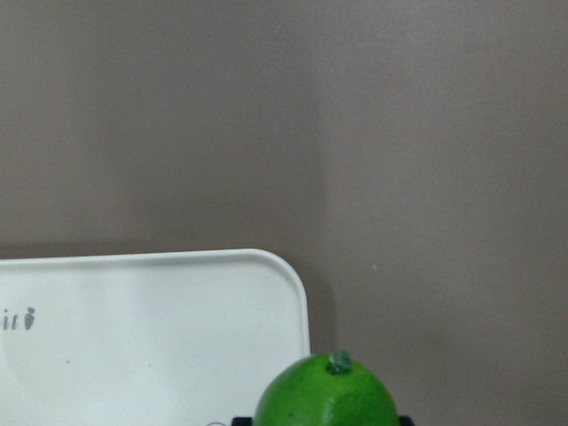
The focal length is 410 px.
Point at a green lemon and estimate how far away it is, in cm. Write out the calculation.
Position in the image: (322, 390)
Endpoints: (266, 388), (385, 388)
Apparent size = 385 - 266 = 119 px
True size ≈ 4.1 cm
Distance = focal length × true size / apparent size = 410 × 4.1 / 119 = 14.1 cm
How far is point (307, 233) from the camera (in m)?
0.259
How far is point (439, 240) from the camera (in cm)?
25.2
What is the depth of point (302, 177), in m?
0.254
